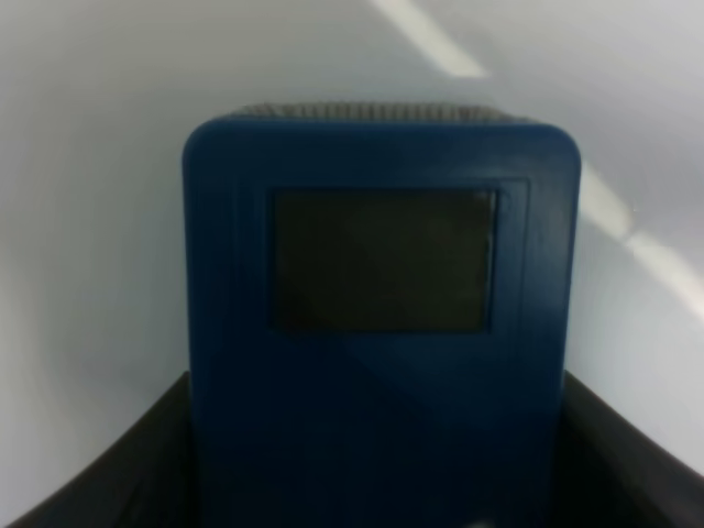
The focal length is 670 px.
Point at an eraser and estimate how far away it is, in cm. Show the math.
Location: (380, 330)
Endpoints: (189, 317), (567, 317)
Size in pixels = 567 - 189 = 378 px
Actual size ≈ 5.7 cm
Distance from the camera = focal length × actual size / size in pixels = 670 × 5.7 / 378 = 10.1 cm
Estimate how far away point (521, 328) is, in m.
0.103
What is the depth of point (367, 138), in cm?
9.7
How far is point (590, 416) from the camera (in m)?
0.108
